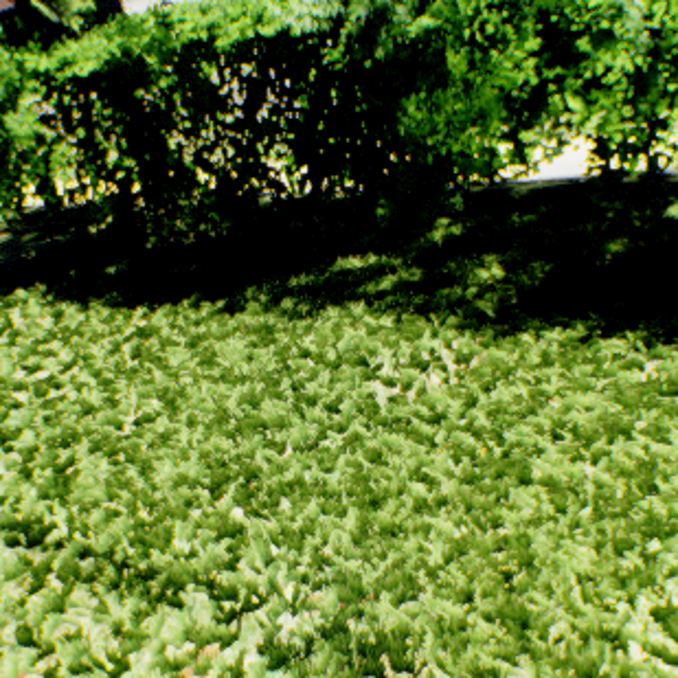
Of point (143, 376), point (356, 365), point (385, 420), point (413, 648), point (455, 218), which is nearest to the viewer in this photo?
point (413, 648)

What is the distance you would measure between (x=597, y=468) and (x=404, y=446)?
2.76ft

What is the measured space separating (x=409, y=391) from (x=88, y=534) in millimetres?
1718

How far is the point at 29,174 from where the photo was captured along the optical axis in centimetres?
757

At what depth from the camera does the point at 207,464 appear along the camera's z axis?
3.34 m

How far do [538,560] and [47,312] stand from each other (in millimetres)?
4787

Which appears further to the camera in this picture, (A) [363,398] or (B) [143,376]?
(B) [143,376]

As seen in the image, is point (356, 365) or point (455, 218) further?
point (455, 218)

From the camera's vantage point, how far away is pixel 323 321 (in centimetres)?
453

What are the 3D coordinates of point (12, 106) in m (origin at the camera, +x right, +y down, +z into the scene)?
(-3.26, -2.26, 7.19)

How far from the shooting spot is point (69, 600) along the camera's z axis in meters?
2.68

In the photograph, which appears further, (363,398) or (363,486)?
(363,398)

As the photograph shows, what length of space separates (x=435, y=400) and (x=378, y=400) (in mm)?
322

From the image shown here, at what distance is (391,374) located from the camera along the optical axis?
376 cm

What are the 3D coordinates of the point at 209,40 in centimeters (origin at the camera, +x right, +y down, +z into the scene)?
(-99, -222, 560)

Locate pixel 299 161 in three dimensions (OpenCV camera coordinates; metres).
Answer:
(-0.33, -1.39, 5.85)

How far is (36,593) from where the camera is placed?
2.83 metres

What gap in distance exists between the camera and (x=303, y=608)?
7.97ft

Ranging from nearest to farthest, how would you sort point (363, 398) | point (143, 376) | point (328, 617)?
point (328, 617) → point (363, 398) → point (143, 376)

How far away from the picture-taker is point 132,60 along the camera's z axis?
6.39 meters

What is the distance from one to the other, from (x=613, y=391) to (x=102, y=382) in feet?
9.79

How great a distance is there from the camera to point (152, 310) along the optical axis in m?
5.37

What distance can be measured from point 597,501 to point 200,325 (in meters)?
3.06
